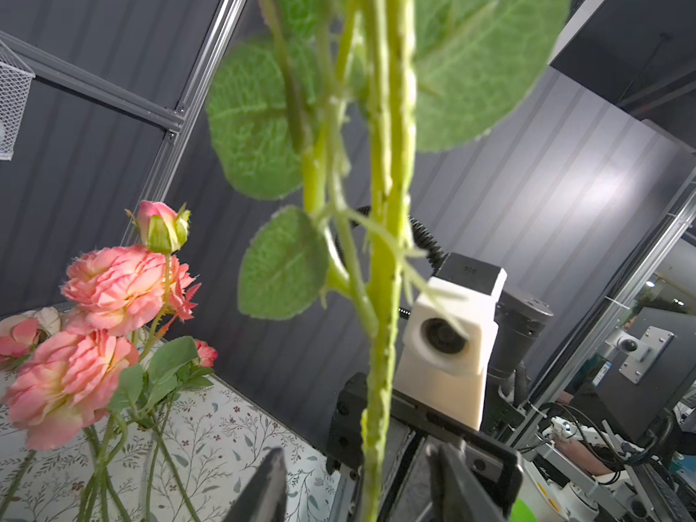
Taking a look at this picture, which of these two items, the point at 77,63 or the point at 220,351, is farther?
the point at 220,351

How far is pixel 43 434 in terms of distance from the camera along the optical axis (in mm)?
192

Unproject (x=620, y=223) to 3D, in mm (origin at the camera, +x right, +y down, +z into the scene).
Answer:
(556, -71, 662)

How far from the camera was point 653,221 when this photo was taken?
0.650 metres

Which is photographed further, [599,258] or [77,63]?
[599,258]

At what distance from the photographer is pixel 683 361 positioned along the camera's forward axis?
0.522 m

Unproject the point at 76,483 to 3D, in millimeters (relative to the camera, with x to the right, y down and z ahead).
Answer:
(-392, 301, 484)

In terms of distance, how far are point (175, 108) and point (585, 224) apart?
3.056 feet

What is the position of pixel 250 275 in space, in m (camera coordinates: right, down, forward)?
(-0.030, 0.004, 0.104)

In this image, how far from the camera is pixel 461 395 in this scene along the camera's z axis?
0.540 feet

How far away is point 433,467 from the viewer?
0.086 meters

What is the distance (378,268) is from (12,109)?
23.10 inches

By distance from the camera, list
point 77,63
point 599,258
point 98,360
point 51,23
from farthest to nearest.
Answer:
1. point 599,258
2. point 77,63
3. point 51,23
4. point 98,360

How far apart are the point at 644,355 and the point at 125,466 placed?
96.2 cm

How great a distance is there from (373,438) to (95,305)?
195 millimetres

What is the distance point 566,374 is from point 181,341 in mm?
765

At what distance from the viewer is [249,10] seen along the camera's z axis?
0.769 m

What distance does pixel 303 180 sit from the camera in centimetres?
8.9

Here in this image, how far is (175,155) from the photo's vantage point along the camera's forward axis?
2.697 ft

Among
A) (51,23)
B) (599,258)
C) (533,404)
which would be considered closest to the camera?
(51,23)

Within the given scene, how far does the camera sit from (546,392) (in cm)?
70.8

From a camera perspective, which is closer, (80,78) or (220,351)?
(80,78)

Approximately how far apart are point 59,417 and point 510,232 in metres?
0.739
